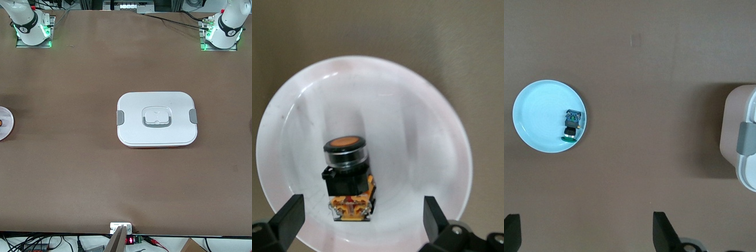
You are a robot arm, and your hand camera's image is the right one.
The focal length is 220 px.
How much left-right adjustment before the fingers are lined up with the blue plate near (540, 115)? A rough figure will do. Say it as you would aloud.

Fifteen centimetres left.

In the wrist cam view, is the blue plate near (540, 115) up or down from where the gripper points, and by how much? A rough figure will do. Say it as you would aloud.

Seven centimetres up.

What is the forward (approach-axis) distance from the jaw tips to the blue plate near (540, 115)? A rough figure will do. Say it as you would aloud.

Forty-two centimetres.

